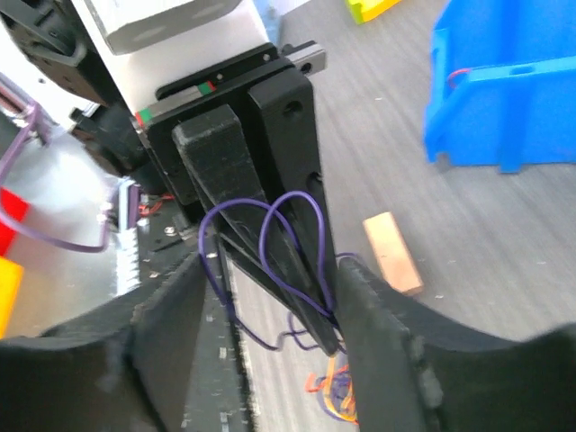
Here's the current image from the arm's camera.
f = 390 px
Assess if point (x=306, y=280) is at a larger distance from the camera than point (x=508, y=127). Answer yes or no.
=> No
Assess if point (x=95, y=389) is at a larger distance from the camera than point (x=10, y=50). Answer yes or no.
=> No
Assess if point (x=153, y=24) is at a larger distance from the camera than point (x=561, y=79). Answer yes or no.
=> No
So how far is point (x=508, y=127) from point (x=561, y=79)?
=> Approximately 5.0 cm
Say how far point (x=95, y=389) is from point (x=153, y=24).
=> Approximately 9.5 cm
